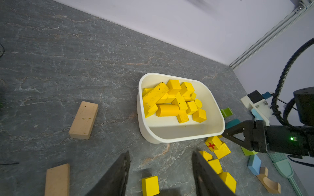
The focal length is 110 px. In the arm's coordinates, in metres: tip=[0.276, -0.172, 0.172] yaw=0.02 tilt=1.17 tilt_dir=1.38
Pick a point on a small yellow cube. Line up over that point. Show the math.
Small yellow cube: at (150, 185)
Spot straight below the gripper: (121, 173)
Gap right in the picture ≈ 0.050 m
Gap up in the picture ≈ -0.017 m
Picture right, in the arm's axes = (cos(yaw), sin(yaw)) = (cos(0.02), sin(0.02)) = (1.000, 0.020)
Picture up, in the arm's axes = (-sin(yaw), cos(yaw)) = (-0.020, 1.000)
Move = gap right × picture right + gap up × picture up = 0.050 × (1.000, 0.020) + (-0.017) × (-0.020, 1.000) = (0.050, -0.016) m
Goal = tip + move = (0.276, -0.172) + (0.050, -0.016) = (0.326, -0.188) m
Distance to move = √(0.050² + (-0.016)²) = 0.052 m
Lined up before moving (within 0.02 m)? 0.052 ≥ 0.02, so no
